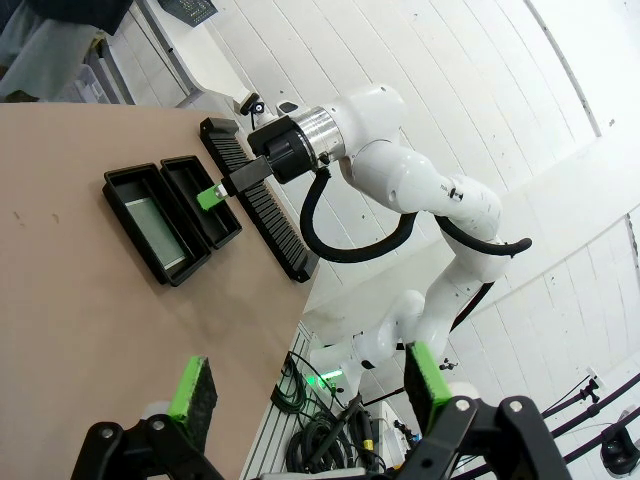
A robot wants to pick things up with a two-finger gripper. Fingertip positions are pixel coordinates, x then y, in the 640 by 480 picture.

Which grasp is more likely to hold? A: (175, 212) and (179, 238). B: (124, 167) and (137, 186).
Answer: B

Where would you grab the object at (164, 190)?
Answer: [[186, 252], [209, 269]]

